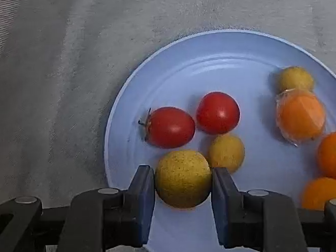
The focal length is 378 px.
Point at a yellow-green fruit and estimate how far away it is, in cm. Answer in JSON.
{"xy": [183, 179], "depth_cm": 13.7}
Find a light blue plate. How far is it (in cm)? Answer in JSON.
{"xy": [186, 70], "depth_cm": 29.8}
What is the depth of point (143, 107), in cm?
27.9
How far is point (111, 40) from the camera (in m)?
0.324
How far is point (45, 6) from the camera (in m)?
0.271
